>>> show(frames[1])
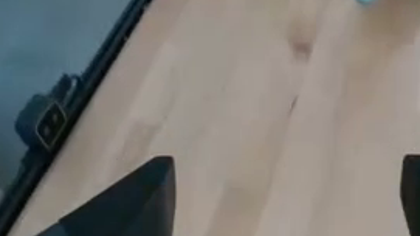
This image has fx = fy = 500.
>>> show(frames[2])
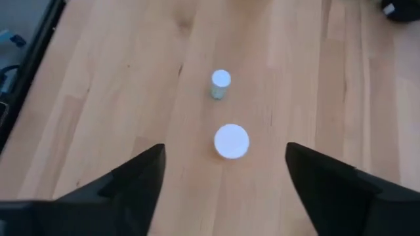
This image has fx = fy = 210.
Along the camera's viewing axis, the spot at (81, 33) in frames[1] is 71.6 inches out.
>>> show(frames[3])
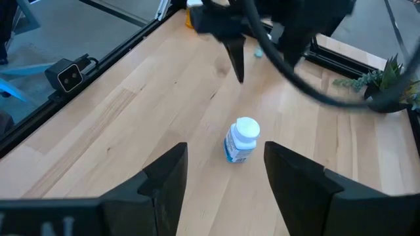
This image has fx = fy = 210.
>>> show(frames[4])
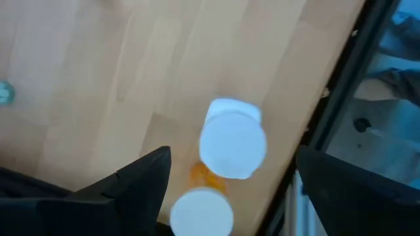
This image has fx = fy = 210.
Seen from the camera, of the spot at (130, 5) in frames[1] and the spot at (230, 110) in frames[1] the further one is the spot at (130, 5) in frames[1].
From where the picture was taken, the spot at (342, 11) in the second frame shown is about 16.3 inches away.
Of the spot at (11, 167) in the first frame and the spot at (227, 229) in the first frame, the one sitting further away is the spot at (11, 167) in the first frame.
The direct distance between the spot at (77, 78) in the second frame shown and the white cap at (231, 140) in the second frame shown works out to 10.9 inches.
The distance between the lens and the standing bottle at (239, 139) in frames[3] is 13.4 inches.
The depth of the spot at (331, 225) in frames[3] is 2.4 inches.
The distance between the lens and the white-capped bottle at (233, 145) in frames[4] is 4.8 inches.
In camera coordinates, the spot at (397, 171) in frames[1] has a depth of 21.8 inches.
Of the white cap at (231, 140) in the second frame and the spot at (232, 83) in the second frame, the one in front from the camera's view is the white cap at (231, 140) in the second frame.
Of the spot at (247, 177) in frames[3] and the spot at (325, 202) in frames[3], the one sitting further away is the spot at (247, 177) in frames[3].
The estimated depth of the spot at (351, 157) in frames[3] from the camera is 17.6 inches.
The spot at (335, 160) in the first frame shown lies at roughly 22.2 inches from the camera.
